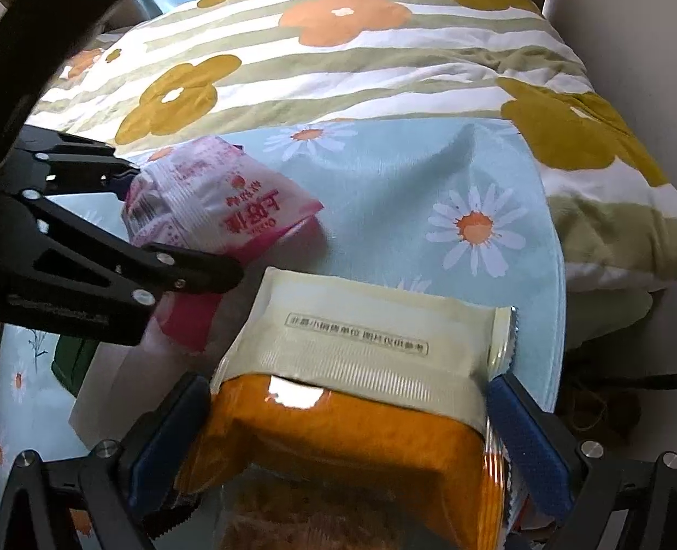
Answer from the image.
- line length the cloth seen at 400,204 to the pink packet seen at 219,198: 9.1 cm.
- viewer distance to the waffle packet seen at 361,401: 8.2 cm.
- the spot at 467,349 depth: 9.6 cm.
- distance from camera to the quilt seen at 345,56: 51.2 cm.
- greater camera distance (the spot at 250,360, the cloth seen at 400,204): The cloth seen at 400,204.
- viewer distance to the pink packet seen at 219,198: 13.7 cm.
